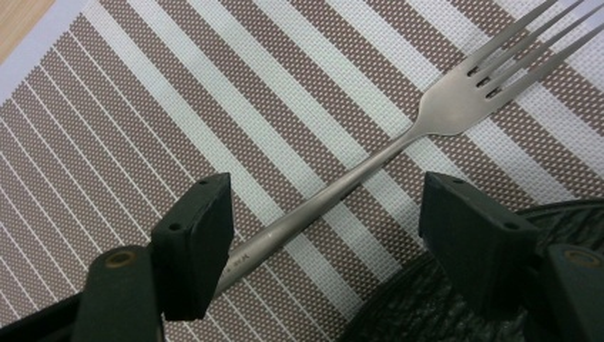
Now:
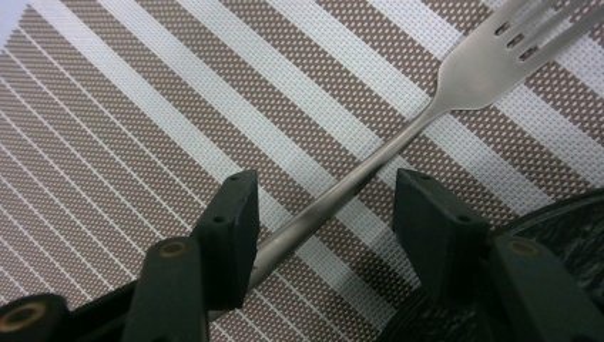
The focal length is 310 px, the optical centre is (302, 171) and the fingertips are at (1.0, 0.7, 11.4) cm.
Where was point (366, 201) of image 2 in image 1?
[351, 206]
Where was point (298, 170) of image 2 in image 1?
[294, 174]
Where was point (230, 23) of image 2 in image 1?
[244, 39]
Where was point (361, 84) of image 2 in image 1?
[354, 106]
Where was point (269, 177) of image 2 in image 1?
[269, 178]
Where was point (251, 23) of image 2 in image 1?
[262, 41]
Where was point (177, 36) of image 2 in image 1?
[199, 45]
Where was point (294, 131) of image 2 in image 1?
[294, 140]
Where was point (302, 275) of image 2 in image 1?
[288, 269]
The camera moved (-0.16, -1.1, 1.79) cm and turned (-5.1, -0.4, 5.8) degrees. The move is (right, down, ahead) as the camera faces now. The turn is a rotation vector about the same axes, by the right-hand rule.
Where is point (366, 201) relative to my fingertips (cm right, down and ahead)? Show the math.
Same point in image 1: (351, 206)
Lens distortion: small
Without the rotation = (351, 206) rotated by (5.1, 0.4, -5.8) degrees = (355, 173)
Shift in y = 173 - 201 = -28 px
Pixels from centre = 173 - 171 = 2 px
Depth = (focal length × move down - pixels from centre × move ahead) / shift = (310 × (-1.1) - 2 × 1.79) / (-28) = (-341 - 3.58) / (-28) = -344.58 / (-28) = 12.3 cm
Right of the camera = (x - centre x) × depth / focal length = (366 - 302) × 12.3 / 310 = 2.5 cm
Down from the camera = (y - centre y) × depth / focal length = (201 - 171) × 12.3 / 310 = 1.2 cm
From the fingertips = (right, down, depth) - fingertips = (2.5, 1.2, 12.3) - (1.0, 0.7, 11.4) = (1.5, 0.5, 0.9) cm
If I closed now, would that point be between the fingertips? maybe
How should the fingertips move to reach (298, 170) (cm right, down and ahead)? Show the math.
Same point in image 1: (294, 174)
Lens distortion: small
Without the rotation = (294, 174) rotated by (5.1, 0.4, -5.8) degrees = (295, 147)
Shift in y = 147 - 170 = -23 px
Pixels from centre = 147 - 171 = -24 px
Depth = (focal length × move down - pixels from centre × move ahead) / shift = (310 × (-1.1) - (-24) × 1.79) / (-23) = (-341 - (-42.96)) / (-23) = -298.04 / (-23) = 13.0 cm
Right of the camera = (x - centre x) × depth / focal length = (298 - 302) × 13.0 / 310 = -0.2 cm
Down from the camera = (y - centre y) × depth / focal length = (170 - 171) × 13.0 / 310 = 0.0 cm
From the fingertips = (right, down, depth) - fingertips = (-0.2, 0.0, 13.0) - (1.0, 0.7, 11.4) = (-1.2, -0.7, 1.6) cm
If I closed now, would that point be between the fingertips? no
